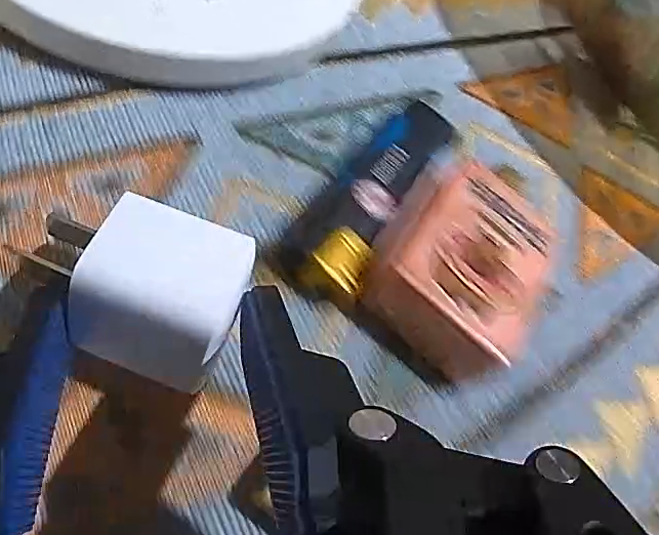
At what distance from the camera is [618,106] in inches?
11.27

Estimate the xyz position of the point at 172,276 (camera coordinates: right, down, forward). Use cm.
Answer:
(-2.8, 0.2, 11.3)

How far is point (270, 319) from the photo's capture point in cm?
11.3

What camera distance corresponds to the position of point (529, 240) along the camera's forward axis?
0.586ft

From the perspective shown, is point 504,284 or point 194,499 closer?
point 194,499

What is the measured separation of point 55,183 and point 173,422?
2.62 inches

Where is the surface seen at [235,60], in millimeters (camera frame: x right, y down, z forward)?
(-26, -59, 173)

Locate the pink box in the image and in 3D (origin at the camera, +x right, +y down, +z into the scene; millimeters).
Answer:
[461,266], at (35, 1, 162)

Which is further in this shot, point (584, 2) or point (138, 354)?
point (584, 2)

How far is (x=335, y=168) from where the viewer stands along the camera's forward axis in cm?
18.7

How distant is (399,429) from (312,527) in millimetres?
19

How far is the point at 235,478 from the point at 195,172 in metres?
0.081

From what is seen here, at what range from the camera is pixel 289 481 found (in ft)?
0.270

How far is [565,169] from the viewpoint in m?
0.238

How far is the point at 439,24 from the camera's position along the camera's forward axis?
25.2 centimetres

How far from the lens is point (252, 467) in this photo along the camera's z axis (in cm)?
13.6

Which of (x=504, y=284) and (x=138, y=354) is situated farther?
(x=504, y=284)

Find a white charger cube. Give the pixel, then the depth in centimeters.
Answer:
(169,287), 11.1 centimeters

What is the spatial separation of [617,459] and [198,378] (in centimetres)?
14.0
